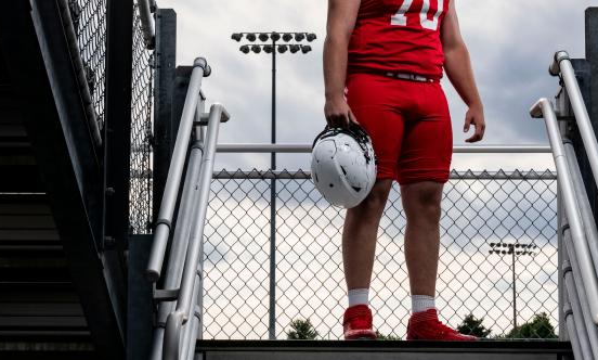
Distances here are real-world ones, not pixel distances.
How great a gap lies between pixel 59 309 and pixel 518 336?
8.94 ft

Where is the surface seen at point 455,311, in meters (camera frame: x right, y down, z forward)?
(0.82, 0.69, 6.77)

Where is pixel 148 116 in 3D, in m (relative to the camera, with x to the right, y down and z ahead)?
(-0.67, -0.28, 5.77)

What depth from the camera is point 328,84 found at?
5.48m

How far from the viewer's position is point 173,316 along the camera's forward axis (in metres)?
4.36

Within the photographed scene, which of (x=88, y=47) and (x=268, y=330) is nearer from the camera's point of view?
(x=88, y=47)

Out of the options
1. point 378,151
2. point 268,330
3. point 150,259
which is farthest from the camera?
point 268,330

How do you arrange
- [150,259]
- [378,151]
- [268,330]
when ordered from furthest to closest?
[268,330] > [378,151] > [150,259]

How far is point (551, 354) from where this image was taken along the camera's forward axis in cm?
515

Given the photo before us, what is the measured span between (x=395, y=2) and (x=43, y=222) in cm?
178

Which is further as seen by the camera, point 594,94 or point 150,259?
point 594,94

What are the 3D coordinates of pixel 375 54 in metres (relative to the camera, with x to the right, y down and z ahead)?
(0.33, -0.55, 5.64)

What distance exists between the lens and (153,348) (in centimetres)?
463

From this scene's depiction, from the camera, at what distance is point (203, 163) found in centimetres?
545

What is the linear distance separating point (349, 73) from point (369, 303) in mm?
1108

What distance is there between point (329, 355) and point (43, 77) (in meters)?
1.87

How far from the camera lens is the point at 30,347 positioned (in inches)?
247

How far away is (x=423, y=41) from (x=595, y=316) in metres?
1.84

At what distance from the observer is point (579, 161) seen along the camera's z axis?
5.59m

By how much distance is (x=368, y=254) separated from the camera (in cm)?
556

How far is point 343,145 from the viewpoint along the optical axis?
202 inches

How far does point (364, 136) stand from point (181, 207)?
0.80 meters

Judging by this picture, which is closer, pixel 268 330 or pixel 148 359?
pixel 148 359
